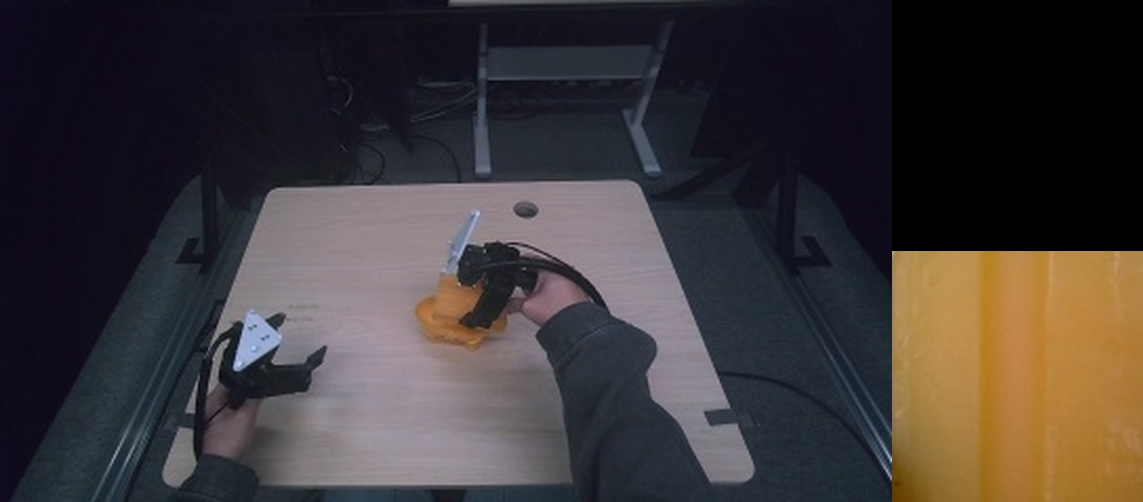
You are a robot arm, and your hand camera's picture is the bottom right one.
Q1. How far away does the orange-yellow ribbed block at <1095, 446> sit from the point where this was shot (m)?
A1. Approximately 0.078 meters.

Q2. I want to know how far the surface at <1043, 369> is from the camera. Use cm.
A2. Approximately 8.0 centimeters.

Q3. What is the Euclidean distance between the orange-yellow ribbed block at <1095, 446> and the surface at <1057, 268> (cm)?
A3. Approximately 2.8 centimeters.

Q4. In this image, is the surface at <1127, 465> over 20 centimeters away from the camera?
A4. No.

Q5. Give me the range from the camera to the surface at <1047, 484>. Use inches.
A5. Approximately 3.1 inches.

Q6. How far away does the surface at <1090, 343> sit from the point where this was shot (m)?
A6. Approximately 0.080 meters.

